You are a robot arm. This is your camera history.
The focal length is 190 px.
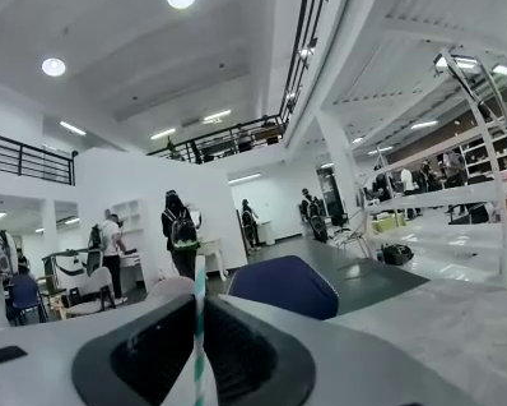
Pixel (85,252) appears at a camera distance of 2.7m.
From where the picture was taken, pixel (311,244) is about 4.7m away.
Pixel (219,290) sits 2.8m from the camera.
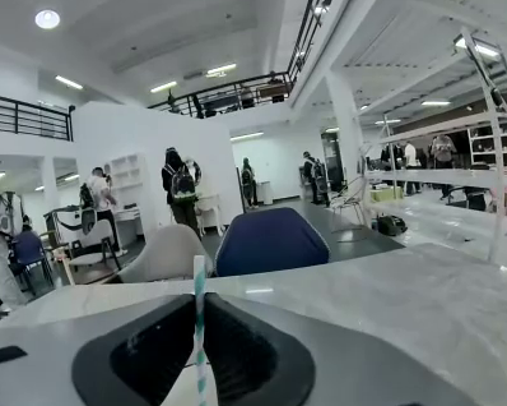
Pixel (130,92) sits 5.9m from the camera.
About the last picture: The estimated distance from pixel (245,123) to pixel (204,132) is 1.7m.
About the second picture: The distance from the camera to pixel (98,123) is 3.3m.
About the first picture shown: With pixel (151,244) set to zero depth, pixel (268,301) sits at -2.8m.
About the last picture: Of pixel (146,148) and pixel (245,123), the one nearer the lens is pixel (146,148).
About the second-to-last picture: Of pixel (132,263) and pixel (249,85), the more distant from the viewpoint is pixel (249,85).
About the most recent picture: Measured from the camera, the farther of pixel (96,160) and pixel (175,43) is pixel (175,43).
